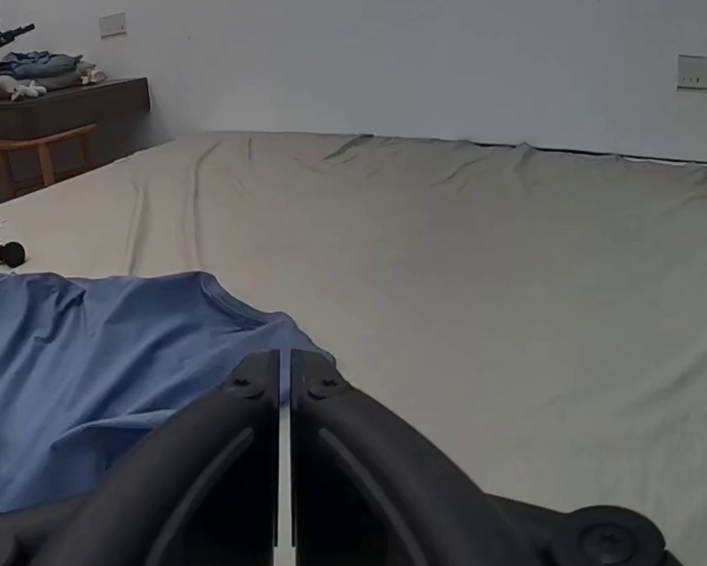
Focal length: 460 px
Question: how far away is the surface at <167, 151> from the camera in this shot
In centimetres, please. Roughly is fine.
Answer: The camera sees the surface at <167, 151> at a depth of 136 centimetres.

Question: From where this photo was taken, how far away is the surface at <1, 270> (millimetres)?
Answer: In this image, the depth of the surface at <1, 270> is roughly 648 millimetres.

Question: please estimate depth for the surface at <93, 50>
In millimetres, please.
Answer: Measured from the camera, the surface at <93, 50> is 1645 millimetres away.

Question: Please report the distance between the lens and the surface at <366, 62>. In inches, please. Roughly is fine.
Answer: The camera sees the surface at <366, 62> at a depth of 52 inches.

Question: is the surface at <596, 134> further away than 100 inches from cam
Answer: no

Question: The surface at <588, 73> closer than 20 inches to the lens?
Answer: no

